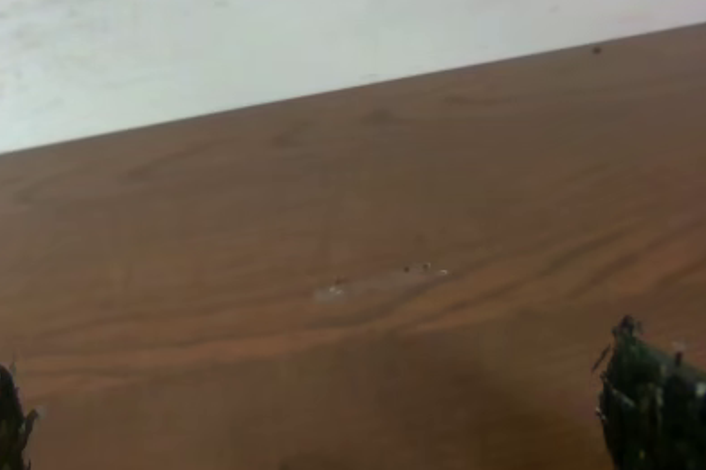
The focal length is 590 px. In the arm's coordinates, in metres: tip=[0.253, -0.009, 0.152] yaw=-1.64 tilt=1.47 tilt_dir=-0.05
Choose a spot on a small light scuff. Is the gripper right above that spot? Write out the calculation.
Small light scuff: at (377, 287)
Going straight down, the gripper lands: below the picture
Error right in the picture ≈ 0.023 m
Error up in the picture ≈ 0.215 m
Picture right, in the arm's axes = (cos(yaw), sin(yaw)) = (cos(-1.64), sin(-1.64)) = (-0.069, -0.998)
Picture up, in the arm's axes = (-sin(yaw), cos(yaw)) = (0.998, -0.069)
Move = error right * picture right + error up * picture up = 0.023 * (-0.069, -0.998) + 0.215 * (0.998, -0.069) = (0.213, -0.038) m
New position = tip + move = (0.253, -0.009) + (0.213, -0.038) = (0.466, -0.047) m
Length of the move = sqrt(0.213^2 + (-0.038)^2) = 0.216 m
Lined up (within 0.02 m)? 0.216 >= 0.02, so no
